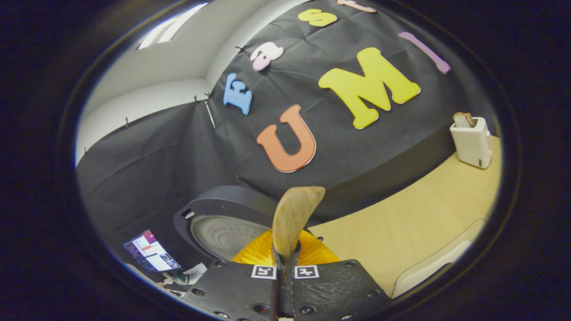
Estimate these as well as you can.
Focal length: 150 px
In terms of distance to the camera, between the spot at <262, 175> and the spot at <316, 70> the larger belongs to the spot at <262, 175>.
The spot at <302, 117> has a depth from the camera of 25.3 inches.
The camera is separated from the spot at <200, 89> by 62.0 inches.
